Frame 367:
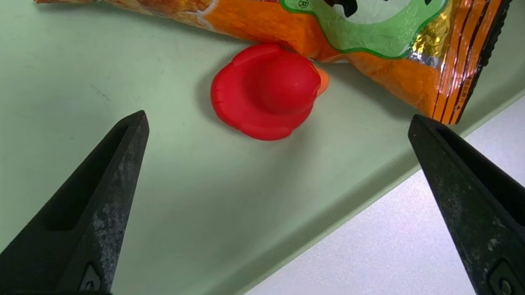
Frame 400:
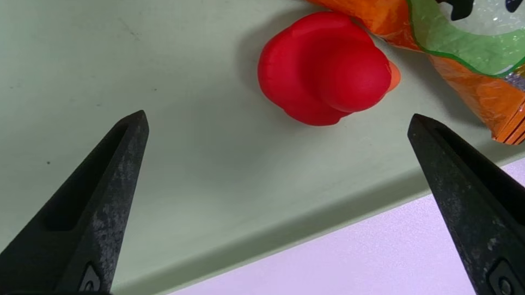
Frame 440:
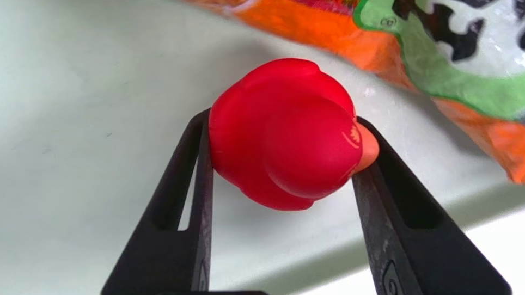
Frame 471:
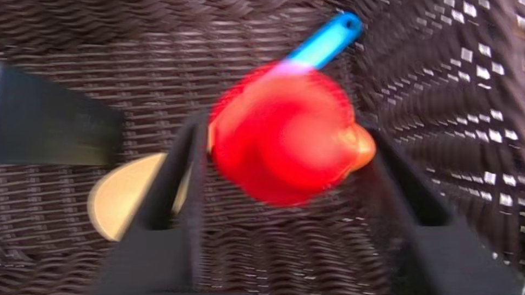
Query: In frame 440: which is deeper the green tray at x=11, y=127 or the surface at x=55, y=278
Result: the surface at x=55, y=278
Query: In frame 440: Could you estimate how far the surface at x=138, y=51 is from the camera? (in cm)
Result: 13.3 centimeters
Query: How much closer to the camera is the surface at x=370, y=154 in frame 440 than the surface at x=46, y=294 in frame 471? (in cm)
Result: 6.5 centimeters
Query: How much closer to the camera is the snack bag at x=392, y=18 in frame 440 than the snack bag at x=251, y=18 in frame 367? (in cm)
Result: 6.0 centimeters
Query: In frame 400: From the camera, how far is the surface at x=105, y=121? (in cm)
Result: 16.5 centimeters
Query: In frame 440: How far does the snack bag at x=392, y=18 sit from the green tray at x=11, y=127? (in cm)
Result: 14.9 centimeters
